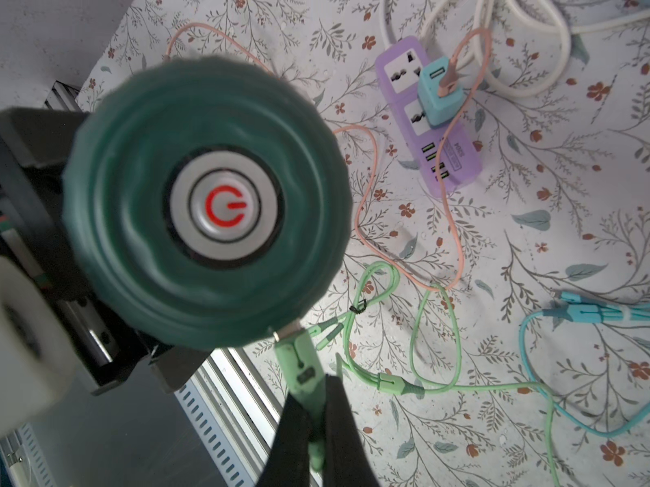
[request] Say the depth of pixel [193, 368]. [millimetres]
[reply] 134 millimetres.
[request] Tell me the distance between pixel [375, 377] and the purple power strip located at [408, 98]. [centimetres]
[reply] 29 centimetres.
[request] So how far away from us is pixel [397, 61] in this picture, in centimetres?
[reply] 29 centimetres.
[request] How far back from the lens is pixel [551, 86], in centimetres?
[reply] 28 centimetres.
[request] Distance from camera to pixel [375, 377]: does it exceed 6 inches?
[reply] Yes.
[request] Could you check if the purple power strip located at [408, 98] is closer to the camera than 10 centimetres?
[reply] No.
